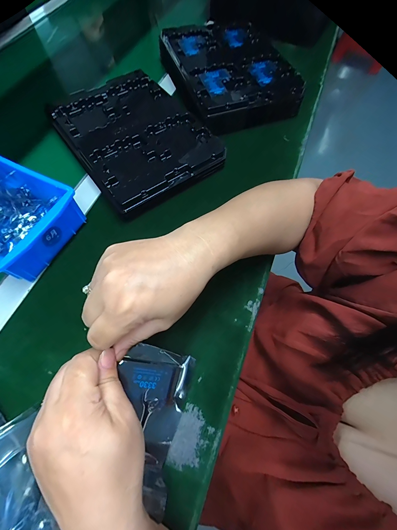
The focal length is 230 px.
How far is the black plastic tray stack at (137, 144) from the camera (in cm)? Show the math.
Endpoints: (48, 108), (225, 161)
Actual span ≈ 33.2 cm
Span in pixels = sqrt((225 - 48)^2 + (161 - 108)^2) = 185 px
Distance = focal length * actual span / span in pixels = 230 * 33.2 / 185 = 41.3 cm
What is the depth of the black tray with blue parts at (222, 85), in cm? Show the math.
Endpoints: (170, 78), (302, 78)
Actual span ≈ 27.3 cm
Span in pixels = 302 - 170 = 132 px
Distance = focal length * actual span / span in pixels = 230 * 27.3 / 132 = 47.6 cm
